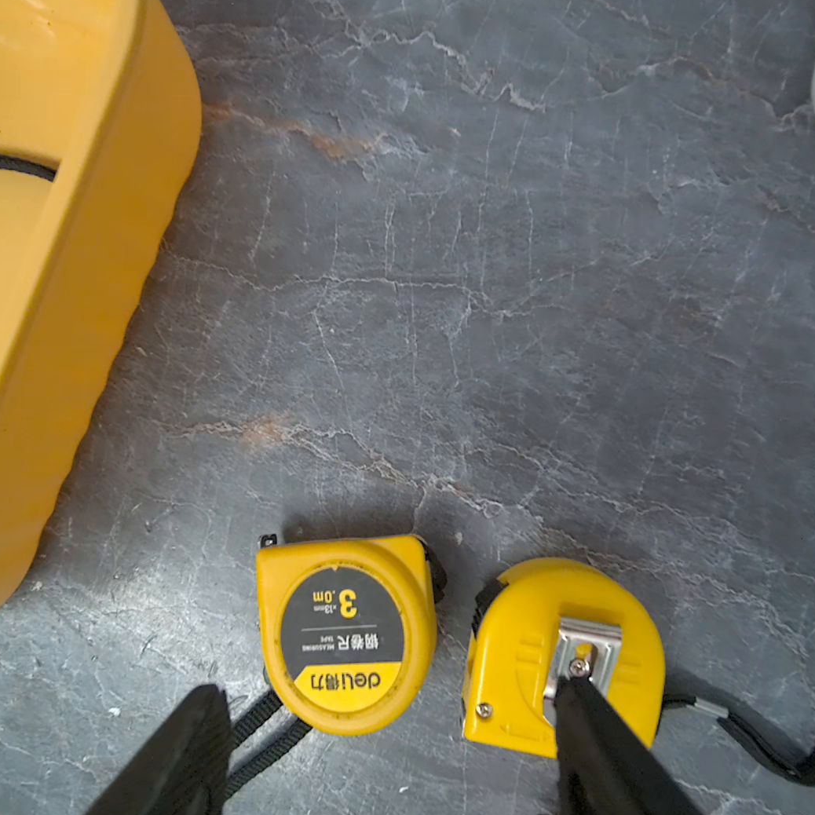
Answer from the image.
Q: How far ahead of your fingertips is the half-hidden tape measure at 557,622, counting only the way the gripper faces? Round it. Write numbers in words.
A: Six centimetres.
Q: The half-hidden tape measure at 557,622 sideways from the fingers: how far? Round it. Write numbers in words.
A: Five centimetres to the right.
